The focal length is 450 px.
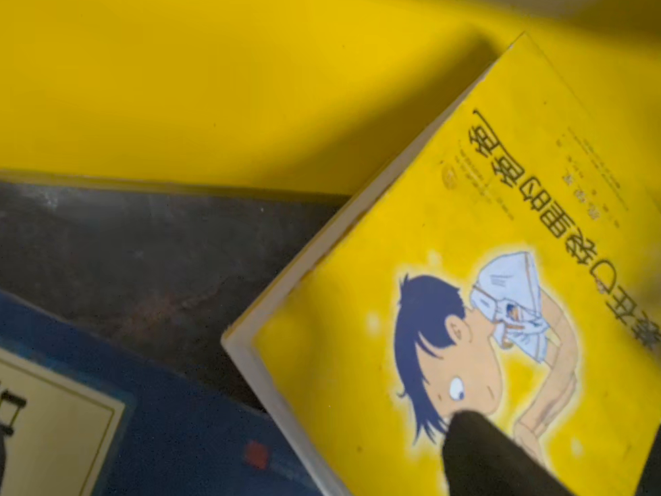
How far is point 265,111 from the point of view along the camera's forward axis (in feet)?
0.614

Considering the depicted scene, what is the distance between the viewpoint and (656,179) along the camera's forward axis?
1.027 feet

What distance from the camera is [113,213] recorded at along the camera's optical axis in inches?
6.14

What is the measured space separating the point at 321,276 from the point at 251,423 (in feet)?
0.141

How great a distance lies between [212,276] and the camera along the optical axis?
17.2cm

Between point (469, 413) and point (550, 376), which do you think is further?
point (550, 376)

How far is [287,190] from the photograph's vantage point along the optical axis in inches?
7.33

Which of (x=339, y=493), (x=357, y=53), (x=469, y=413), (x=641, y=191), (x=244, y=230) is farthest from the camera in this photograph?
(x=641, y=191)

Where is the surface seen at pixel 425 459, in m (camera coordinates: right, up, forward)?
(0.025, -0.056, 0.153)

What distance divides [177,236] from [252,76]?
0.239ft

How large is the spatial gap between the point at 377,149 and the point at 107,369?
0.147 m

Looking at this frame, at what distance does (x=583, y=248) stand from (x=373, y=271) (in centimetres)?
10.9

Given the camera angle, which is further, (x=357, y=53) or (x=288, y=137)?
(x=357, y=53)

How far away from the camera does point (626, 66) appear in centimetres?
33.0

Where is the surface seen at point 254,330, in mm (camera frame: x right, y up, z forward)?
(-22, -21, 127)

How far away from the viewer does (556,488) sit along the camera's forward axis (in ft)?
0.283

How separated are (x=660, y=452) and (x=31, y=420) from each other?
0.259 metres

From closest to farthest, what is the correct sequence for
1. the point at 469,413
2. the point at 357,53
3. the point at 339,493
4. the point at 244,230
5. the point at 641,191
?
the point at 469,413 < the point at 339,493 < the point at 244,230 < the point at 357,53 < the point at 641,191

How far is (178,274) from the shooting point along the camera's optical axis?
16.5cm

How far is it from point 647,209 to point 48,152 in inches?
10.44

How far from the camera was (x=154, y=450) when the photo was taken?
0.112 meters

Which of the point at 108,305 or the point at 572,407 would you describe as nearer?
the point at 108,305

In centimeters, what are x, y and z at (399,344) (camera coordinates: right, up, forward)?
(1.9, -2.7, 15.5)
